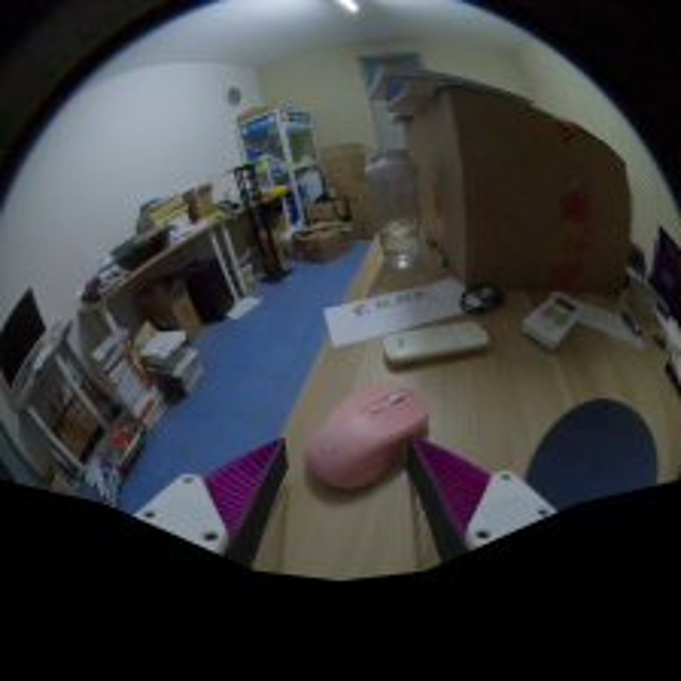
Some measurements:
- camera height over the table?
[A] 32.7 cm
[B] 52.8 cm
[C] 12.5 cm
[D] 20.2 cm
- D
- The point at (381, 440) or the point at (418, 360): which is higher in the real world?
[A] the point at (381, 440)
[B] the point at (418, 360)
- A
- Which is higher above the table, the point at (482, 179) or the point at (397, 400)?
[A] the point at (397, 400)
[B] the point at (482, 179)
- B
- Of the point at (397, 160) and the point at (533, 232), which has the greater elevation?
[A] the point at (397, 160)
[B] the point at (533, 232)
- A
